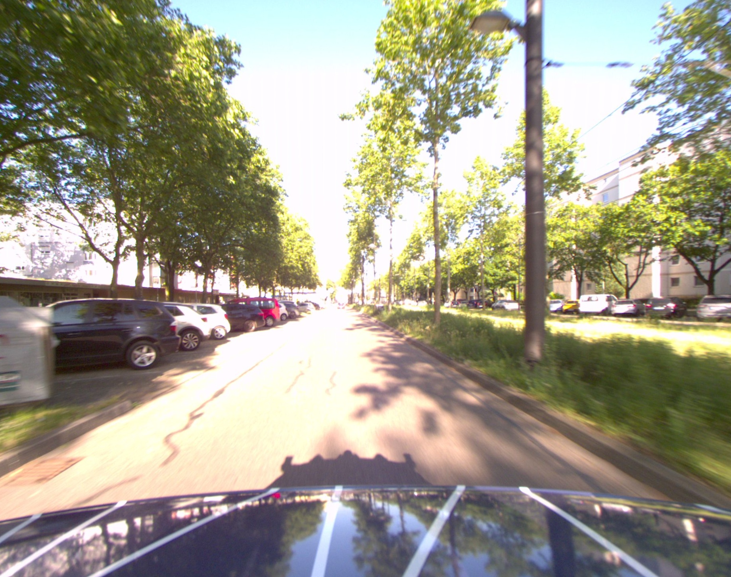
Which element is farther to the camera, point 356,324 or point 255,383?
point 356,324

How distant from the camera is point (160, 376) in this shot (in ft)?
25.8

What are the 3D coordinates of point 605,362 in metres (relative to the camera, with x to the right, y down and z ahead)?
(3.58, 1.12, 5.69)

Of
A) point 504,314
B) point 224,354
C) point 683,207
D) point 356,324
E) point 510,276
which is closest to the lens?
point 224,354

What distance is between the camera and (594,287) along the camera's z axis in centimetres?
6197

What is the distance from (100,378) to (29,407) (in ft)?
12.2

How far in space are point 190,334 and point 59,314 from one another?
4.42 m

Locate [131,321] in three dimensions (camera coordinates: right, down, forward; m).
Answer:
(-5.29, 0.73, 7.71)

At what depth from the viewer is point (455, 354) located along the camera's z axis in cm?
869

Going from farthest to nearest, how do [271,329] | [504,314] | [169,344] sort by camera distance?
1. [504,314]
2. [271,329]
3. [169,344]

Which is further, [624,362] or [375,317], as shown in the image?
[375,317]

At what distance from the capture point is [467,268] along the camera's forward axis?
70.7 m

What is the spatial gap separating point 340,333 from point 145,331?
35.9 feet

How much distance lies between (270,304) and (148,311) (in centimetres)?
1543

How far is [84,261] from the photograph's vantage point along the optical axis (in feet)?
189

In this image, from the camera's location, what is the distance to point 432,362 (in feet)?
30.8

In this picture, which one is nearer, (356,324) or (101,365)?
(101,365)

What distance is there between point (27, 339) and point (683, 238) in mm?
38110

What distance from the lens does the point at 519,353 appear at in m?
8.14

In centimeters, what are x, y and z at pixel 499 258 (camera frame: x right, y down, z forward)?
(2020, -456, 5718)

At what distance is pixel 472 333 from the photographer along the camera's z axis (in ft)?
33.8

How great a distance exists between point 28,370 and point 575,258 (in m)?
49.5

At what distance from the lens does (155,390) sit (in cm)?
670
